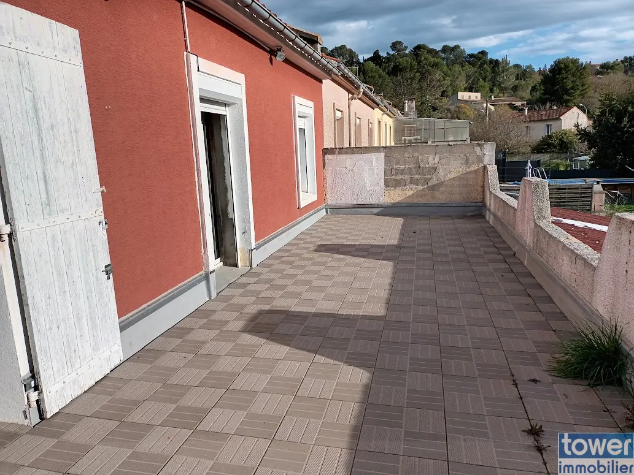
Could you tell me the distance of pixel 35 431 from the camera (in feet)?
9.34

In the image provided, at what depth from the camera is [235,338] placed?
4.20 metres

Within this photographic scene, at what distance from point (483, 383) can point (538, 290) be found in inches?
93.0

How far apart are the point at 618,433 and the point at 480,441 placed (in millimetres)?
826

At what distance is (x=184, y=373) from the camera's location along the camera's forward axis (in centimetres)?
356

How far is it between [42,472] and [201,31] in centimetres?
456

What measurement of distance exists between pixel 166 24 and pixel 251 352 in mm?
3356

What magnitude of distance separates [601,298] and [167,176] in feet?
13.3

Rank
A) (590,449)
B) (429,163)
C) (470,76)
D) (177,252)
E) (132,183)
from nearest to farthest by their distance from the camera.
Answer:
(590,449) < (132,183) < (177,252) < (429,163) < (470,76)

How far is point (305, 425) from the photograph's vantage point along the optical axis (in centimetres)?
283

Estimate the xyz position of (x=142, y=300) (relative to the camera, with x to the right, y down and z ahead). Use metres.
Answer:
(-1.61, 0.58, 4.02)

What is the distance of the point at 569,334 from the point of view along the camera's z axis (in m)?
3.95

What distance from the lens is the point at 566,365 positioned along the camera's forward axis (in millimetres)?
3322

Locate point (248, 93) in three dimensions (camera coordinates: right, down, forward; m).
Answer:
(-1.03, -2.15, 6.52)

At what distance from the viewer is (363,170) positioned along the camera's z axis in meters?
11.3

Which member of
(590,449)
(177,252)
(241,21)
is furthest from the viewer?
(241,21)

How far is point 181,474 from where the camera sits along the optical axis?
2.43 metres

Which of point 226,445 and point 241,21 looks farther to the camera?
point 241,21

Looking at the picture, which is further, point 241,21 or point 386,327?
point 241,21

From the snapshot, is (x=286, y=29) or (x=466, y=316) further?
(x=286, y=29)

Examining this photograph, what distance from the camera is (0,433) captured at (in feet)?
9.34

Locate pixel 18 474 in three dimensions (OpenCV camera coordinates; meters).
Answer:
(-1.68, 1.34, 2.46)

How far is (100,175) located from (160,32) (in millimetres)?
1767
